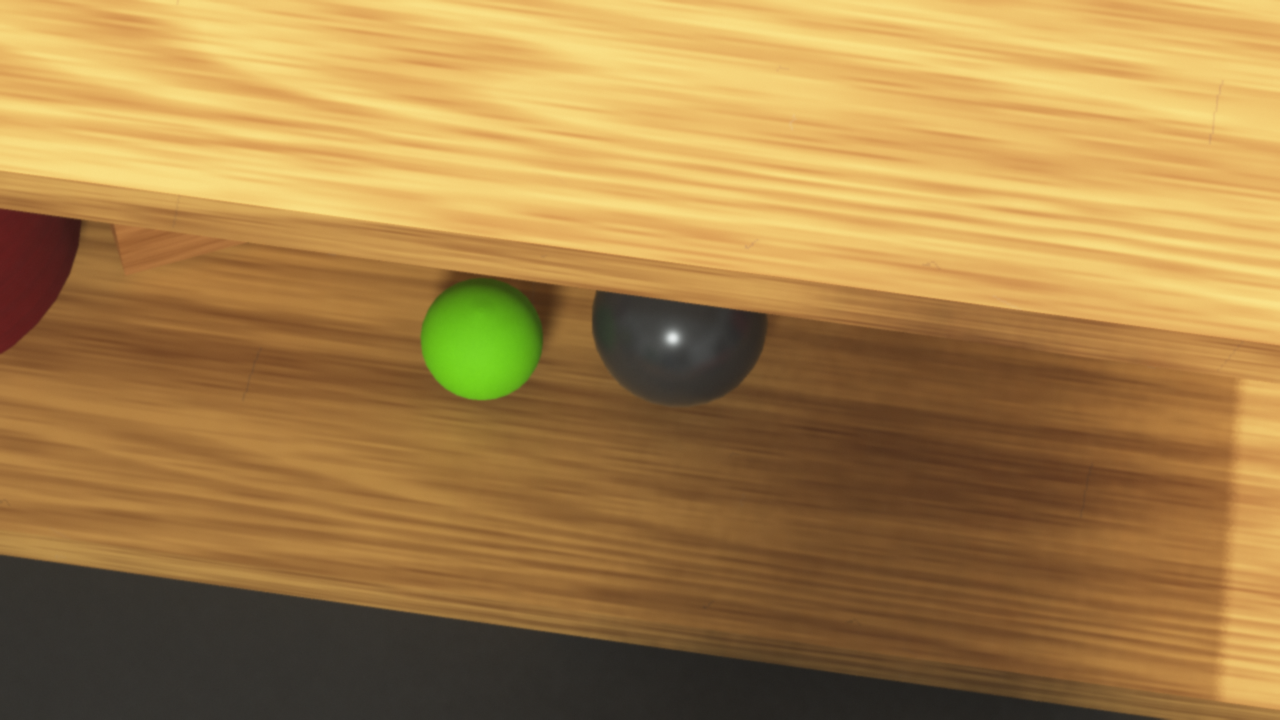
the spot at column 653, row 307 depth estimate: 29.7in
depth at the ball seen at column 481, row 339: 30.0in
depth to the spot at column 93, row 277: 31.3in
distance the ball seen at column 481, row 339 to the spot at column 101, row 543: 3.8in
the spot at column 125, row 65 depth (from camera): 24.8in
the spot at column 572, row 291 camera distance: 31.4in
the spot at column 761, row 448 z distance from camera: 30.7in
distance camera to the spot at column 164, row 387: 30.8in
